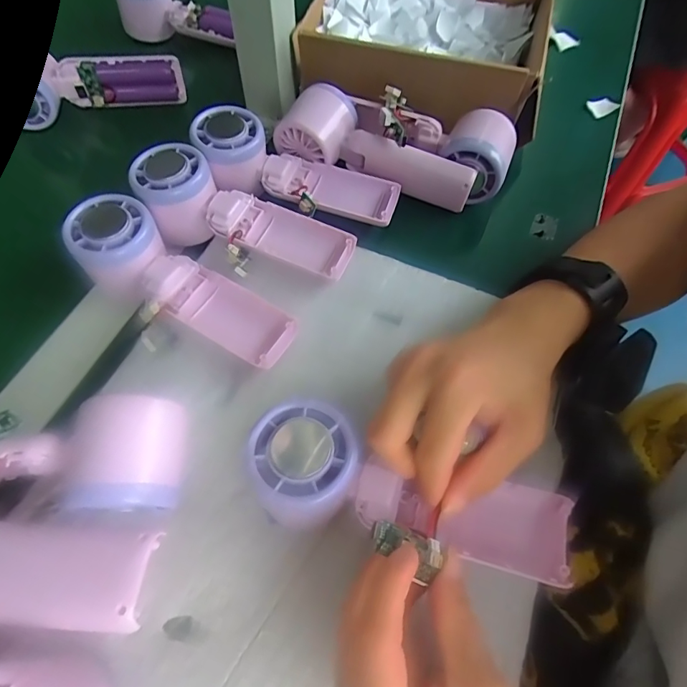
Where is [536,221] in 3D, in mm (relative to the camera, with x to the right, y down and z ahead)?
(162, -102, 376)

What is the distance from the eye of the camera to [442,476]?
0.210m

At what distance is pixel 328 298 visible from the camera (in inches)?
12.55

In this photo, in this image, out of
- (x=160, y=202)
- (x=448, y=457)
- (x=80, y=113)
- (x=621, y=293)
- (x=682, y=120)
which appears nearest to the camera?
(x=448, y=457)

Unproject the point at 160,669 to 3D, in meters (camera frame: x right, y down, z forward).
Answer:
(-0.089, 0.159, 0.219)

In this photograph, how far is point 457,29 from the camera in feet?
1.480

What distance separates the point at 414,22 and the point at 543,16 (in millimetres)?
240

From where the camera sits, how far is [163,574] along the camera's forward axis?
0.240 m

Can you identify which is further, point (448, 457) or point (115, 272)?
point (115, 272)

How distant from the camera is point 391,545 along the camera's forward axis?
197mm

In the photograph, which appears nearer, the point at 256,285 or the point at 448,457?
the point at 448,457

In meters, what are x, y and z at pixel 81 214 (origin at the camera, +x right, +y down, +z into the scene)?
(-0.172, -0.085, 0.294)

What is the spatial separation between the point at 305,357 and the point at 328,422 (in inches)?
2.87

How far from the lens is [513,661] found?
9.96 inches

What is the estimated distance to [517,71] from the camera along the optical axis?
35.2 centimetres

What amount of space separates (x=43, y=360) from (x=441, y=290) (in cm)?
28.4

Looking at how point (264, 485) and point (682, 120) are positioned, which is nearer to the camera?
point (264, 485)

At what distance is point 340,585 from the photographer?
9.34 inches

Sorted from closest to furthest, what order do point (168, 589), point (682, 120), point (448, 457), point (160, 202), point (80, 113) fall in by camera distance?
point (448, 457)
point (168, 589)
point (160, 202)
point (80, 113)
point (682, 120)

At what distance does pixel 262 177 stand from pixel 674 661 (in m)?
0.398

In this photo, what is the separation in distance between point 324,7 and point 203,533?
464 mm

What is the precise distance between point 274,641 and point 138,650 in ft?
0.217

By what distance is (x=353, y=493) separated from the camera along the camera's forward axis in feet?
0.756
